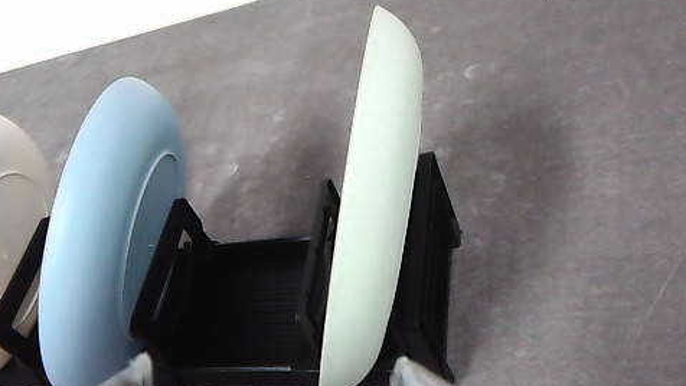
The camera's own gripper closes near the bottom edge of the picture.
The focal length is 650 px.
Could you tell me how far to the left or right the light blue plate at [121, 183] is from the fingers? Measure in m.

Probably 0.08 m to the left.

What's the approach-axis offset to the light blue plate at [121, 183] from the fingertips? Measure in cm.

Roughly 21 cm.

